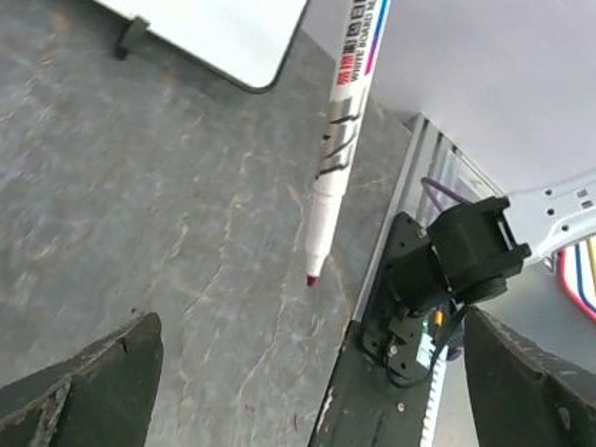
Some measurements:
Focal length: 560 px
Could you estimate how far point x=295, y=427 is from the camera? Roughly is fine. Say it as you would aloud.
four hundred forty-nine millimetres
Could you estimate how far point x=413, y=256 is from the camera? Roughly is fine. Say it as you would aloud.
five hundred sixty-three millimetres
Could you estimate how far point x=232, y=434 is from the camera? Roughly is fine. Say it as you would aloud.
four hundred fifteen millimetres
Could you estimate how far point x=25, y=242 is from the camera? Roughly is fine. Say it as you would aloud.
three hundred ninety millimetres
